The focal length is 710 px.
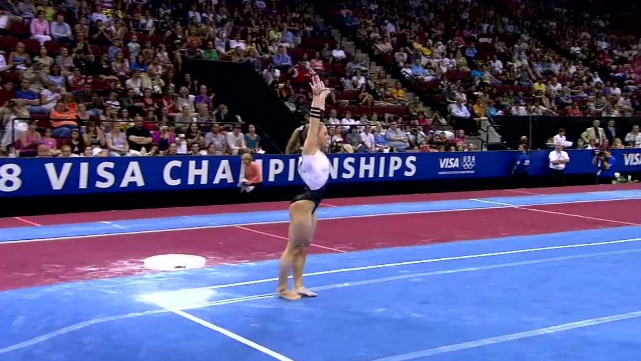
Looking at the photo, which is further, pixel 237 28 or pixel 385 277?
pixel 237 28

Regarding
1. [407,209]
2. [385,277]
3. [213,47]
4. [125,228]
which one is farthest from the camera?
[213,47]

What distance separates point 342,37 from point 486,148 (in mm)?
6751

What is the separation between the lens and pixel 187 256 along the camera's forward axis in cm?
921

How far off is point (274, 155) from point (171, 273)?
7.90 m

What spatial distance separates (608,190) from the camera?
20612 mm

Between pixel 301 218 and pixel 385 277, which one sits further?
pixel 385 277

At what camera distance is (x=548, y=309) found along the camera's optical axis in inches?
275

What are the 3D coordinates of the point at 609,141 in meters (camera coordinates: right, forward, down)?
(9.79, 24.02, -1.31)

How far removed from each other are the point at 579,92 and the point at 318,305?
75.9 feet

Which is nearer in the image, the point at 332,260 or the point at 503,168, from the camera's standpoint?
the point at 332,260

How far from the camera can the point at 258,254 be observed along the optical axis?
10.0 meters

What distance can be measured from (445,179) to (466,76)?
23.2 feet

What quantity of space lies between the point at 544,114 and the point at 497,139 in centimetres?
371

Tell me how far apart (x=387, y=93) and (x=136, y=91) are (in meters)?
8.48

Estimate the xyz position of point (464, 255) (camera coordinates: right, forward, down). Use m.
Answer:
(2.06, 10.18, 1.07)

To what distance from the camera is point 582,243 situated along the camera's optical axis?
37.5 feet

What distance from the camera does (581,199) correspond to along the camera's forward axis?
18.2 m

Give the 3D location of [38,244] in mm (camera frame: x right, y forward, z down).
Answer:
(-4111, 10327, 928)

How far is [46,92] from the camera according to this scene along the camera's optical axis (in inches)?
570

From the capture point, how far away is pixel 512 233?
12429 mm

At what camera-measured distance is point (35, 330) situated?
19.4 ft

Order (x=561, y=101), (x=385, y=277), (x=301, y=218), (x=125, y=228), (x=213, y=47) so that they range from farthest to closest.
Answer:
1. (x=561, y=101)
2. (x=213, y=47)
3. (x=125, y=228)
4. (x=385, y=277)
5. (x=301, y=218)
